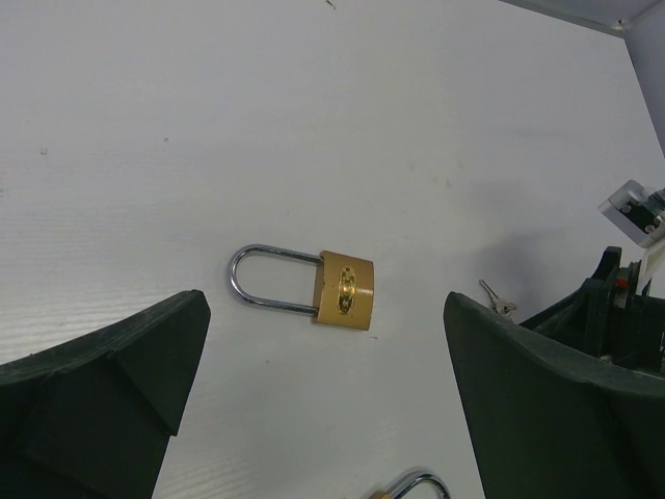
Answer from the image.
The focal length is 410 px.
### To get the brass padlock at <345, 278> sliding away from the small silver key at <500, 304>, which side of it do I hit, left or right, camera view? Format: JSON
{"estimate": "right"}

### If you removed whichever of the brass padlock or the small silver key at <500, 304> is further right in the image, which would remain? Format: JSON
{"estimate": "the brass padlock"}

